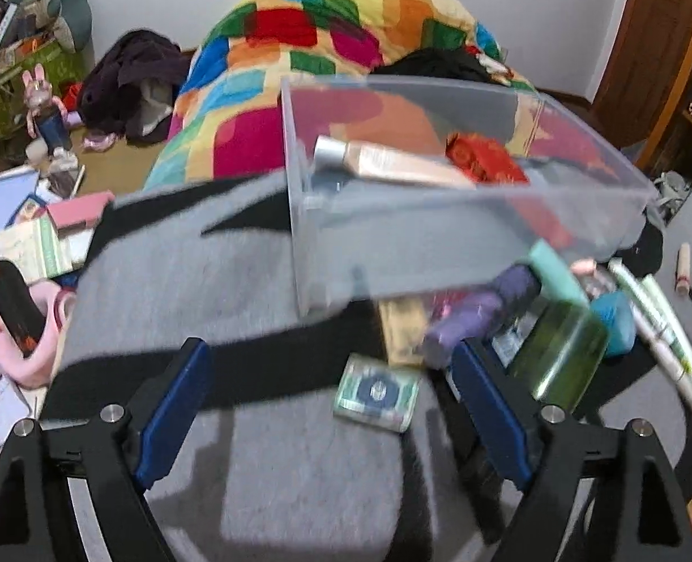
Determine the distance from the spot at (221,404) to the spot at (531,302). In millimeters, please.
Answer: Approximately 172 millimeters
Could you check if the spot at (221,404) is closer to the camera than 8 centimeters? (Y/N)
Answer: N
